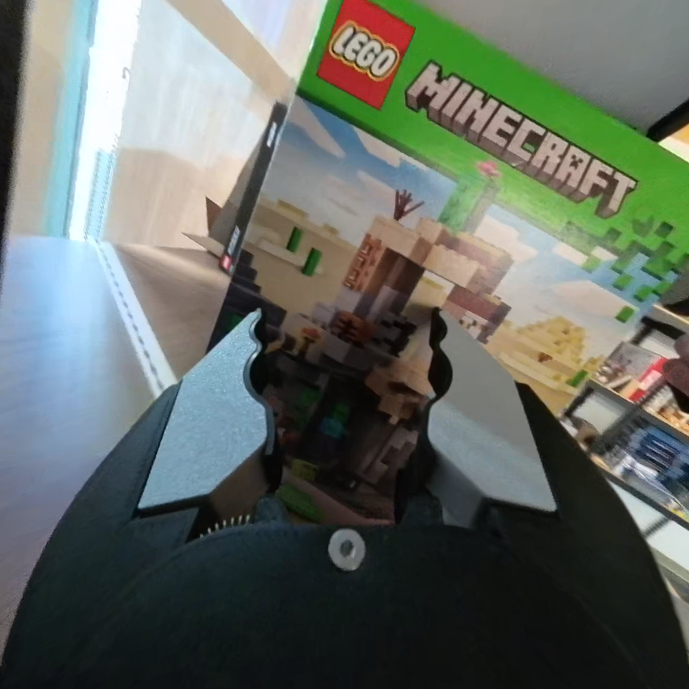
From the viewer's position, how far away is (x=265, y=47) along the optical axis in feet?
1.66

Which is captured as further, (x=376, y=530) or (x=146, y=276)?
(x=146, y=276)

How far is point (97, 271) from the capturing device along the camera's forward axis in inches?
13.65

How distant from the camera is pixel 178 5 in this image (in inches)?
15.02

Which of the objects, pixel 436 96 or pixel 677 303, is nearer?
pixel 436 96

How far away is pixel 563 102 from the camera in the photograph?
0.11m

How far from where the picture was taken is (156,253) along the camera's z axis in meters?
0.46

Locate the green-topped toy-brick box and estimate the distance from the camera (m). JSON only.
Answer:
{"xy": [418, 199], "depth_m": 0.123}

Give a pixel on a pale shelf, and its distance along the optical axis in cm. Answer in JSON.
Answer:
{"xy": [69, 350], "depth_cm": 23.7}

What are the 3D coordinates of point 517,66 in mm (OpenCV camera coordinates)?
(62, -99, 104)

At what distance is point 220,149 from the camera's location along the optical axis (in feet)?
1.81

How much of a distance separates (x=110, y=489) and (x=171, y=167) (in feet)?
1.92

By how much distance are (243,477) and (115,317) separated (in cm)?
30.8

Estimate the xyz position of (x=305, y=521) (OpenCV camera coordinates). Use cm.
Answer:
(-2.3, 10.3, 17.7)

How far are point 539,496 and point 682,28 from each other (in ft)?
2.33

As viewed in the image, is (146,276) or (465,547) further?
(146,276)

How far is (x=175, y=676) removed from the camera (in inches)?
1.52

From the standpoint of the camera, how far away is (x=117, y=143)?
412 millimetres

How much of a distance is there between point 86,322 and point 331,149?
0.28 metres
